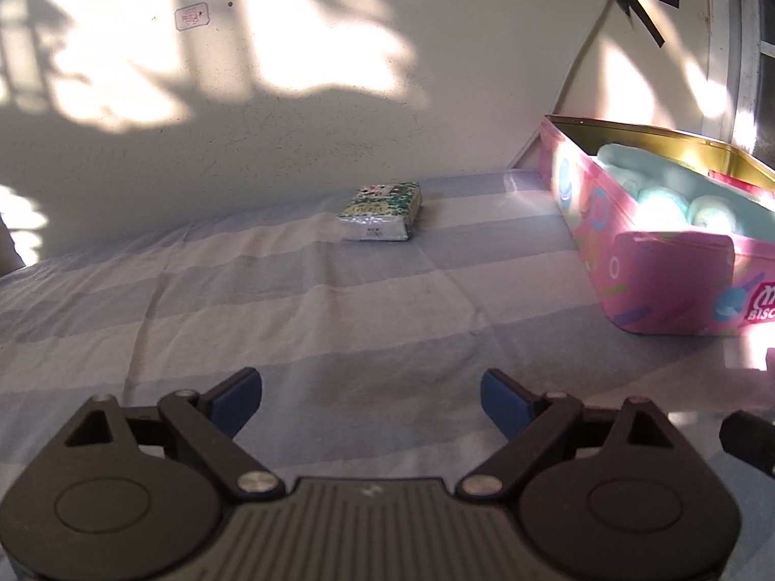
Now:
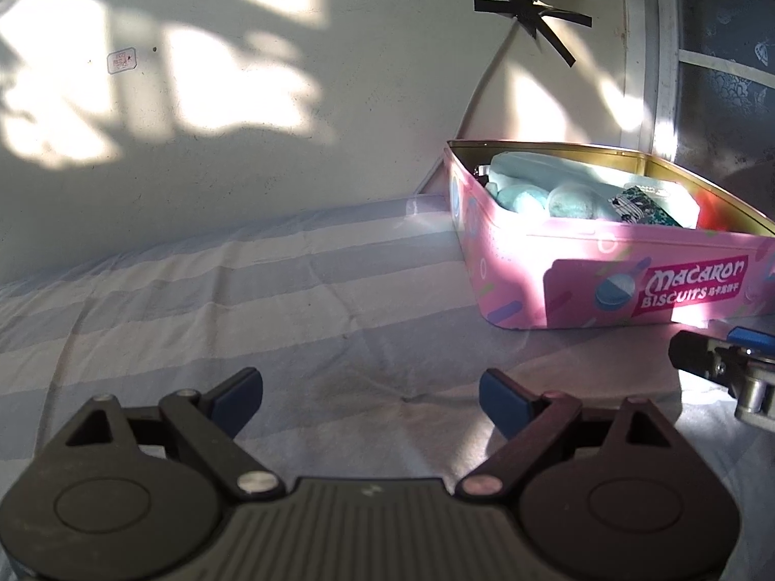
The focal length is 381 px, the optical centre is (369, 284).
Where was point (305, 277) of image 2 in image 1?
[415, 259]
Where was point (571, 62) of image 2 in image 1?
[660, 42]
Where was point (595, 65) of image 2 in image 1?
[680, 47]
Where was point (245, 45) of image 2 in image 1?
[332, 1]
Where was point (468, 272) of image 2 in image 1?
[584, 264]
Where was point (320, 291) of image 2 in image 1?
[436, 277]
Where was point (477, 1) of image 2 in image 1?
out of view
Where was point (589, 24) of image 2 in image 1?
[676, 4]
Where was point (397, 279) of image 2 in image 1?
[515, 267]
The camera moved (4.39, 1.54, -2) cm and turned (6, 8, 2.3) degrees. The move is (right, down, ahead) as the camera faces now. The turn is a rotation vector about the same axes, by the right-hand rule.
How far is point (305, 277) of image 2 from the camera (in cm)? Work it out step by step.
Match in image 1: (415, 259)
Lens distortion: small
Without the rotation = (415, 259) rotated by (-6, -8, -2.3) degrees = (361, 298)
Disparity in x = 361 − 305 = 56 px
Pixels from centre = 361 − 369 = -8 px
Depth = (focal length × move right − pixels from centre × move ahead) ÷ disparity = (381 × 4.39 − (-8) × (-2)) ÷ 56 = (1672.59 − 16) ÷ 56 = 1656.59 ÷ 56 = 29.6 cm
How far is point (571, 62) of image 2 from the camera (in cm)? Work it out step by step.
Match in image 1: (660, 42)
Lens distortion: too large to triangulate
Depth ≈ 44.2 cm
